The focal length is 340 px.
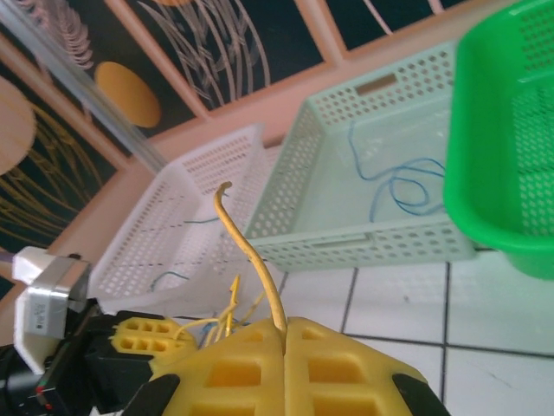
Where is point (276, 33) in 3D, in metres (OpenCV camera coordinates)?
(0.000, -0.309, 0.590)

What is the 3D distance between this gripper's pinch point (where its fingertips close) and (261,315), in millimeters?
349

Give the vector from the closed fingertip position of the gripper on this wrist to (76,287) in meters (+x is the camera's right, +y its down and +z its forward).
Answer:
(-0.139, 0.017, 0.140)

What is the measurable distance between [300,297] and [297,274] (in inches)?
1.48

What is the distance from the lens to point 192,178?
713 mm

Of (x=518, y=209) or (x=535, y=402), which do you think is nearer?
(x=535, y=402)

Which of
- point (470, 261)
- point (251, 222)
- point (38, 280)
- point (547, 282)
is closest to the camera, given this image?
point (38, 280)

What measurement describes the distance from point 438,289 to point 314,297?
138mm

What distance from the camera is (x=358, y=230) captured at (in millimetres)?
325

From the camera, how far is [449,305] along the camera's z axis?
31.4 centimetres

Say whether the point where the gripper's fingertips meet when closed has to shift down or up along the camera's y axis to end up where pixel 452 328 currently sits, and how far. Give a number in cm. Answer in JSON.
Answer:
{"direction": "down", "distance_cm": 6.9}

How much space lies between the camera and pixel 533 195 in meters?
0.340

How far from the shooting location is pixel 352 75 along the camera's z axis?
598 mm

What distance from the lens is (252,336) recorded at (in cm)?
8.0

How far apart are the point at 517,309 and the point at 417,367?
95 mm

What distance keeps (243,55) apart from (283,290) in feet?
1.483

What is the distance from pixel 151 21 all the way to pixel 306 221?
503 mm

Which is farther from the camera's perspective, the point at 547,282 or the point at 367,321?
the point at 367,321

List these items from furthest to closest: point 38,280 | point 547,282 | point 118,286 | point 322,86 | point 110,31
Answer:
1. point 110,31
2. point 322,86
3. point 118,286
4. point 547,282
5. point 38,280

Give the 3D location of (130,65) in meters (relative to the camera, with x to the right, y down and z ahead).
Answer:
(-0.328, -0.327, 0.760)

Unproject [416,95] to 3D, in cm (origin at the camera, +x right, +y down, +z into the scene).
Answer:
(21.7, -17.9, 52.6)

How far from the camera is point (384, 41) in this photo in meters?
0.538

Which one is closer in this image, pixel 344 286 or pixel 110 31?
pixel 344 286

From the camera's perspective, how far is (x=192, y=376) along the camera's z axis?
0.064m

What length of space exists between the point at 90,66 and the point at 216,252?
0.665 m

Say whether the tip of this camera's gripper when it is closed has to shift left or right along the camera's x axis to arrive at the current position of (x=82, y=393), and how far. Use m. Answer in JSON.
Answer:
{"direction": "left", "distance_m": 0.139}

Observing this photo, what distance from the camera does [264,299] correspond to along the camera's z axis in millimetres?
447
